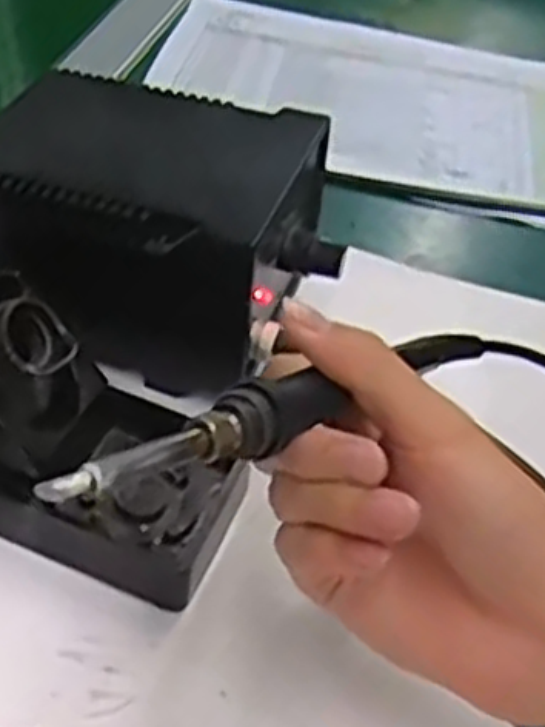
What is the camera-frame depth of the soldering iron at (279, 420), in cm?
30.9
